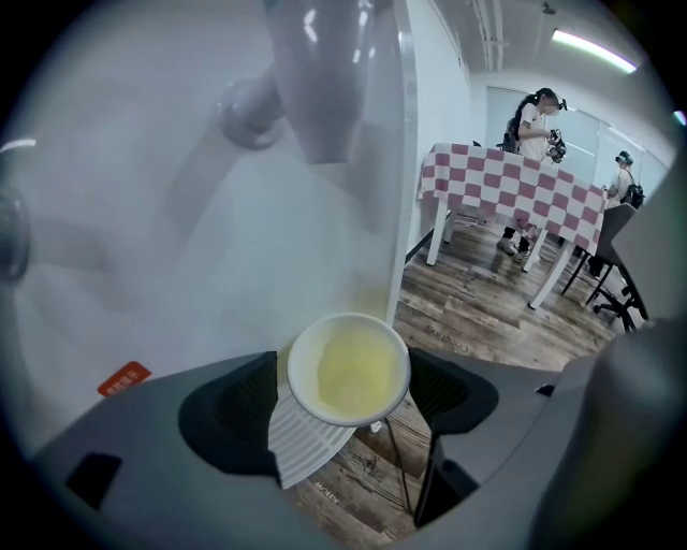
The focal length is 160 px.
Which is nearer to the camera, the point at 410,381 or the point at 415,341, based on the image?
the point at 410,381

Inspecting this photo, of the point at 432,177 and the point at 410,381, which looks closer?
the point at 410,381

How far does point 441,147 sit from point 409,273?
27.54 inches

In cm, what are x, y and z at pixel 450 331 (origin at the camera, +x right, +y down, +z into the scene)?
(46.6, 25.5, 61.8)

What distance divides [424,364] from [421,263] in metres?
1.049

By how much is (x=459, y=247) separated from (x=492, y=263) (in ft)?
0.919

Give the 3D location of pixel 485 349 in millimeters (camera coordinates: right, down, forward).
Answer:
(602, 324, 522)

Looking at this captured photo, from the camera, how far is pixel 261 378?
0.059 meters

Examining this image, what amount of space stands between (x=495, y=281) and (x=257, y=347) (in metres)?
1.248

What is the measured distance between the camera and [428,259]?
0.968 meters

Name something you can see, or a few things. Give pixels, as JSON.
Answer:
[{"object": "tap", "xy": [321, 86]}, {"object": "ribbed drip tray", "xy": [303, 443]}, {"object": "paper cup", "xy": [349, 370]}]

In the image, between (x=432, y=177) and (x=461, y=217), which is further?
(x=461, y=217)

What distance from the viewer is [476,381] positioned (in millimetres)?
41

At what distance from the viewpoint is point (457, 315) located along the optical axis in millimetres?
675

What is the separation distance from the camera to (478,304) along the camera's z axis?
27.70 inches

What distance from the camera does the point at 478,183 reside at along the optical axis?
22.29 inches

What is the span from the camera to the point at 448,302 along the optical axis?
2.429ft

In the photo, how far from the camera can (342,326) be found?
0.303 feet
